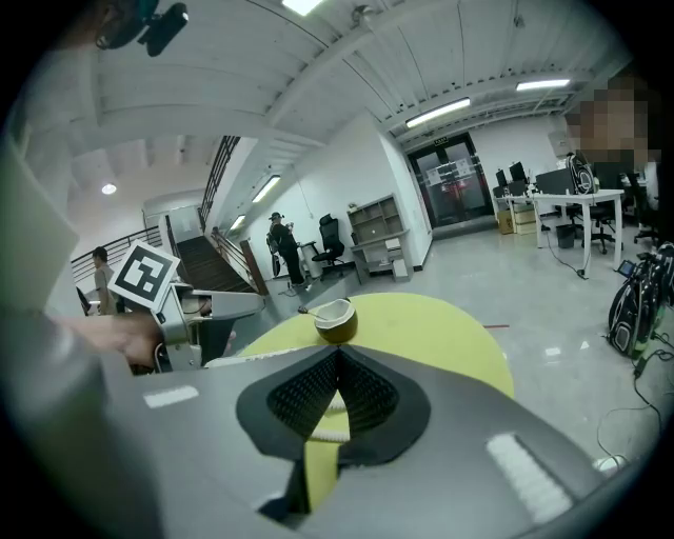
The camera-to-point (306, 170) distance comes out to 2.97 m.
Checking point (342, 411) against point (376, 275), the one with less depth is point (342, 411).
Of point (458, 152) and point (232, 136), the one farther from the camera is point (458, 152).
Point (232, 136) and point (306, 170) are 1.72 m apart.
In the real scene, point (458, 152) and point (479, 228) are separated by 1.95 m, point to point.
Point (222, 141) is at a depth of 2.53 m.
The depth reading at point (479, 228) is 2.97 m.
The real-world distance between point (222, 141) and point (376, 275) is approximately 4.46 m.
